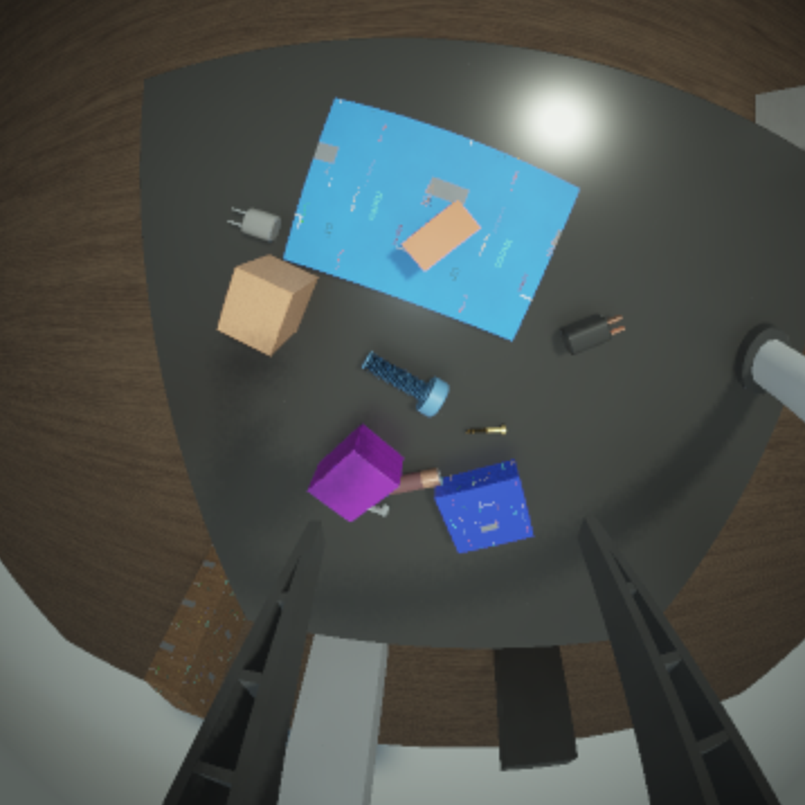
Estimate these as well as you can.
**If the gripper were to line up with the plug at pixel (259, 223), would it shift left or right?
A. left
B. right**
A

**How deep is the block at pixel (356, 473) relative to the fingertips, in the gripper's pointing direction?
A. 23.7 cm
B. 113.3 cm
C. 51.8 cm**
A

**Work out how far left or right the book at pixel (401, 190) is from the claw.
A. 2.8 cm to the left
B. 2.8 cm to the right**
A

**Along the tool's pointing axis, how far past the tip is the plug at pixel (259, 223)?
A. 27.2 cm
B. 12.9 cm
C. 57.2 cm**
A

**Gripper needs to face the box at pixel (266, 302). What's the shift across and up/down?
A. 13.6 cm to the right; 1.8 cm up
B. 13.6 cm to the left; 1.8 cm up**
B

